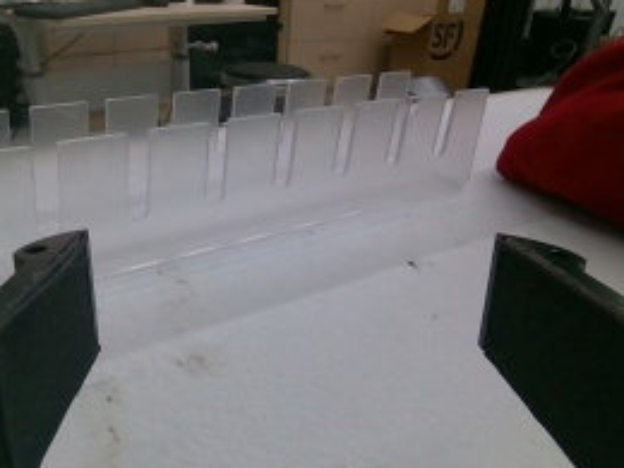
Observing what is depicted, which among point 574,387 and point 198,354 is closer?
point 574,387

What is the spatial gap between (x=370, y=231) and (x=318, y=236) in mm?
32

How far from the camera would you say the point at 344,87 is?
1.166ft

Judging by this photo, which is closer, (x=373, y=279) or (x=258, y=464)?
(x=258, y=464)

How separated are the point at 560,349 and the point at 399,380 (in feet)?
0.388

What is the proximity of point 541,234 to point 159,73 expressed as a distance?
1908mm

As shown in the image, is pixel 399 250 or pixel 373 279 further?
pixel 399 250

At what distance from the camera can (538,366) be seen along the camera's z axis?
0.091 m

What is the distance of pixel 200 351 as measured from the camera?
0.657 ft

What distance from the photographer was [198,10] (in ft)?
5.097

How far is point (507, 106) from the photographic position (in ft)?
1.995

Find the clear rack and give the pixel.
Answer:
(234, 178)

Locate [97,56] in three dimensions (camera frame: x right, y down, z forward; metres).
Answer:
(-0.947, -0.787, 2.193)

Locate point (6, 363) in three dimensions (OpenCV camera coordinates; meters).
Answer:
(-0.039, 0.017, 0.062)

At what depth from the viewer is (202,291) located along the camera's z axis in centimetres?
23.6

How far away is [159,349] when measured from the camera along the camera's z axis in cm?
19.9

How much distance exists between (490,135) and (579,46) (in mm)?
3746

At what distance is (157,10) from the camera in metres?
1.512
